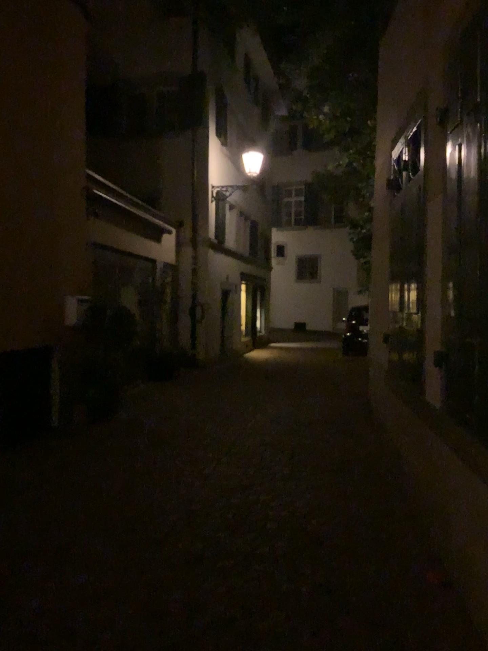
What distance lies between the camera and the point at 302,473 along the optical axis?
4.84 meters

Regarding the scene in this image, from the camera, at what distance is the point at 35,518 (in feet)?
12.3

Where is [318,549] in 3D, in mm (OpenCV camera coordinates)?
(463, 1430, 3383)

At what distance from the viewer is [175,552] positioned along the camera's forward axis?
3.35 m

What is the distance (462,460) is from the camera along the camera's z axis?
10.1ft

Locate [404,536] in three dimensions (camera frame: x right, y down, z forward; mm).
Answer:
(1043, 1411, 3533)

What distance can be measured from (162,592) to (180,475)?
1.85 meters

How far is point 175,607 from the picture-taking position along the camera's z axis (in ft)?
9.08

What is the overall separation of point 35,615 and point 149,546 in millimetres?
860

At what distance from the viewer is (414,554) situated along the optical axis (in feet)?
10.8

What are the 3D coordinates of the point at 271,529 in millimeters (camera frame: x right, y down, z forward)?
(196, 1420, 3684)

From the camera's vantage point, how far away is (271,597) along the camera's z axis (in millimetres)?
2850

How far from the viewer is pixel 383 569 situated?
3.12 meters

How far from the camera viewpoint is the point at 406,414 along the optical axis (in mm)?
4430
